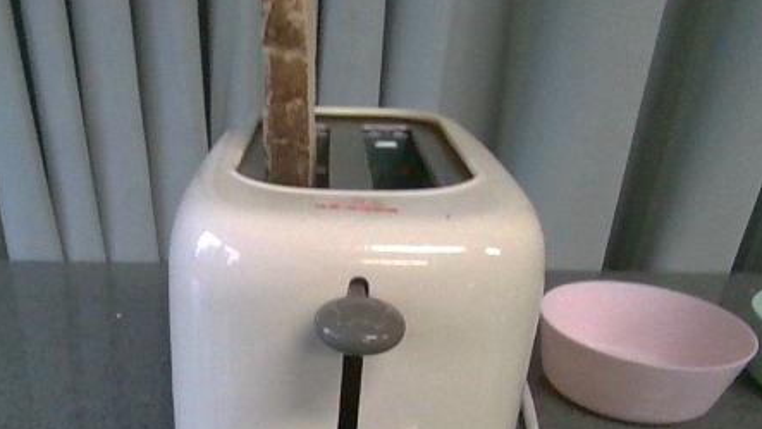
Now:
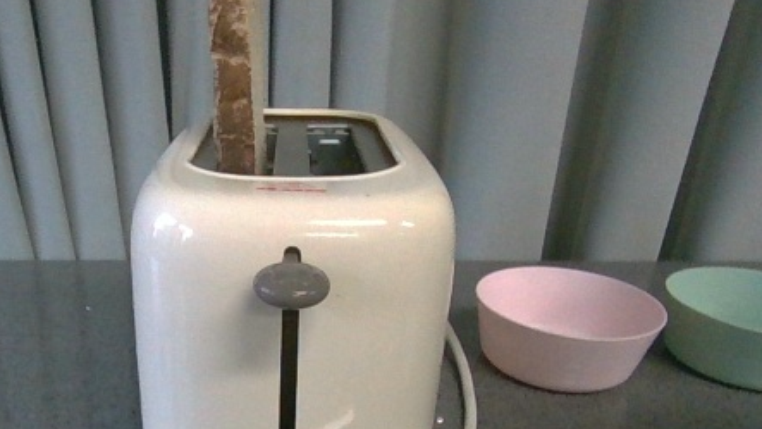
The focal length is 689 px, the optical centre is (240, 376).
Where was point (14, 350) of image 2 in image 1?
[40, 360]
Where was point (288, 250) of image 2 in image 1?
[354, 282]
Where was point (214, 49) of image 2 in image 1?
[266, 41]
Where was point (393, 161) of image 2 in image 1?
[467, 172]
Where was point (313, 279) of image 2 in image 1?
[387, 321]
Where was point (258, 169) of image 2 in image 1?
[311, 178]
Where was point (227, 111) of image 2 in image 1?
[280, 112]
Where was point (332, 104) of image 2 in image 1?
[383, 99]
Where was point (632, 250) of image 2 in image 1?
[704, 258]
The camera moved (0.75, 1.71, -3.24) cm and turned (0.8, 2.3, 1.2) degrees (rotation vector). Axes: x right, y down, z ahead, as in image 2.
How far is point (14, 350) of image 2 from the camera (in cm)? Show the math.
Same point in image 1: (40, 360)
Lens distortion: small
Corrected for the turn = (40, 360) rotated by (-0.8, -2.3, -1.2) degrees = (9, 374)
Shift in y = 374 − 350 = 24 px
Pixels from centre = 374 − 376 = -2 px
Depth = (focal length × move down − pixels from centre × move ahead) ÷ shift = (689 × 1.71 − (-2) × (-3.24)) ÷ 24 = (1178.19 − 6.48) ÷ 24 = 1171.71 ÷ 24 = 48.8 cm
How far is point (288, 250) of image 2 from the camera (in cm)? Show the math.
Same point in image 1: (354, 282)
Lens distortion: small
Corrected for the turn = (354, 282) rotated by (-0.8, -2.3, -1.2) degrees = (324, 290)
Shift in y = 290 − 250 = 40 px
Pixels from centre = 290 − 376 = -86 px
Depth = (focal length × move down − pixels from centre × move ahead) ÷ shift = (689 × 1.71 − (-86) × (-3.24)) ÷ 40 = (1178.19 − 278.64) ÷ 40 = 899.55 ÷ 40 = 22.5 cm
